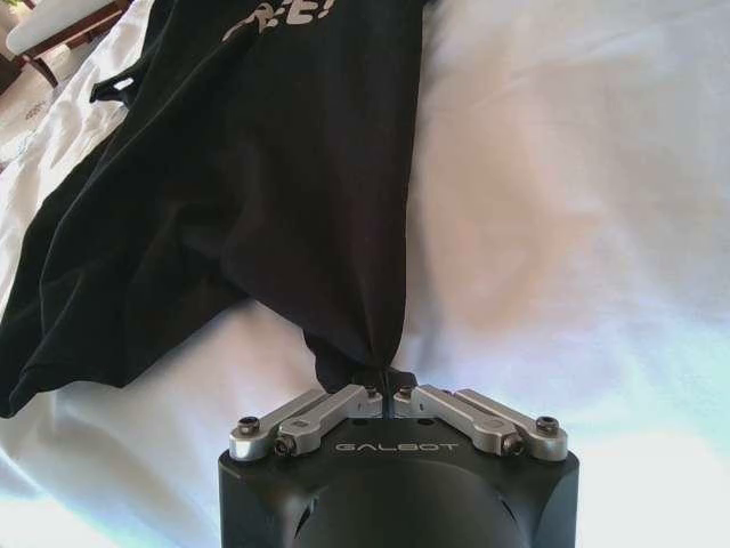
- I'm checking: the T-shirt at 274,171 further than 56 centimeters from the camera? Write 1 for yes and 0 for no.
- 0
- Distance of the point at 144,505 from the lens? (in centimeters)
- 26.5 centimeters
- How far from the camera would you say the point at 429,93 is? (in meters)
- 0.330 meters
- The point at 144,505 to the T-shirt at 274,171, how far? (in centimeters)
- 22.2 centimeters
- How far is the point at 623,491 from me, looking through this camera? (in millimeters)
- 171 millimeters
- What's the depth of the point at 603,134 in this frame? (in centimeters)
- 23.6 centimeters
